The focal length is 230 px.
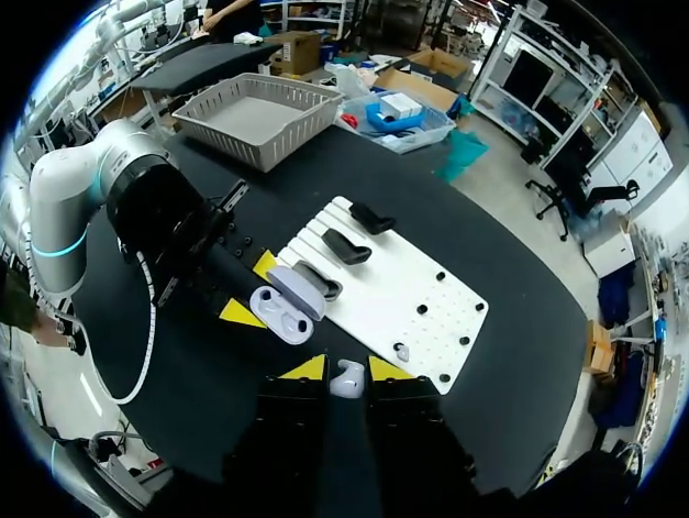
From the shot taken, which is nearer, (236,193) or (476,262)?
(236,193)

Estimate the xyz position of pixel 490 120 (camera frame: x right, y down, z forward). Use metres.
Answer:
(1.918, -1.876, 2.221)

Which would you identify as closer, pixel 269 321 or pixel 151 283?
pixel 269 321

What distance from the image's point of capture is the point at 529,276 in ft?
1.155

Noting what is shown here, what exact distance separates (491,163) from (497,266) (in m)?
2.019

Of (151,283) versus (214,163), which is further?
(214,163)

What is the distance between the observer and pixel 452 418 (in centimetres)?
24.2

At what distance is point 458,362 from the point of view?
0.270 meters

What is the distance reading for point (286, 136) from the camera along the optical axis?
0.357 meters

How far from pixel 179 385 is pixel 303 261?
9.94 inches

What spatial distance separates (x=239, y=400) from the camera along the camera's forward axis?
0.231 m

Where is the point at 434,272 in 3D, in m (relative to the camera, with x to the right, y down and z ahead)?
(0.132, 0.019, 0.322)

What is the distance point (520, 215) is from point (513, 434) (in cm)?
186.9

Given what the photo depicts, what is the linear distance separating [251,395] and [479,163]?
2.234m

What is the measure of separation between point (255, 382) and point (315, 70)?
303.6cm

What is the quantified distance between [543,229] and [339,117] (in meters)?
2.005

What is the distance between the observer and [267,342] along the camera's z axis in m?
0.268

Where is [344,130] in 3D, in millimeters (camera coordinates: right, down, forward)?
(-1, -286, 458)

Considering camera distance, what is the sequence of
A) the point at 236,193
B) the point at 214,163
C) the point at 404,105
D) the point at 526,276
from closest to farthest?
the point at 236,193 < the point at 526,276 < the point at 214,163 < the point at 404,105

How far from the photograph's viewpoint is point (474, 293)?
1.031ft

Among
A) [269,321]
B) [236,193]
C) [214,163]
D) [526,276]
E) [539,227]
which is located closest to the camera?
[269,321]

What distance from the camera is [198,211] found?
0.530 feet

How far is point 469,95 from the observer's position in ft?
7.266
